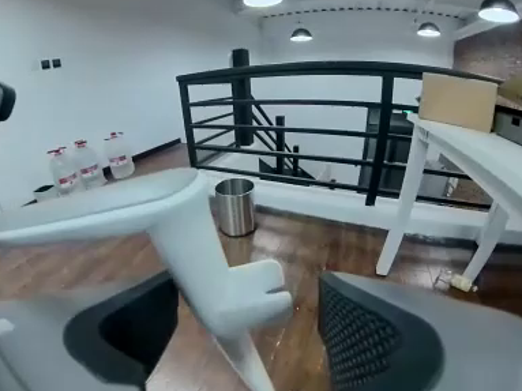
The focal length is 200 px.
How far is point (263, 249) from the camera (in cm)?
111.6
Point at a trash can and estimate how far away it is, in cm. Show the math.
Pixel: (236, 210)
Endpoints: (235, 179), (235, 236)
Span in pixels = 236 - 179 = 57 px
True span: about 36.2 cm
Distance from the camera = focal length * true span / span in pixels = 200 * 36.2 / 57 = 127.0 cm
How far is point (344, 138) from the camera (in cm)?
610.9
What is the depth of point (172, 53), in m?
2.953
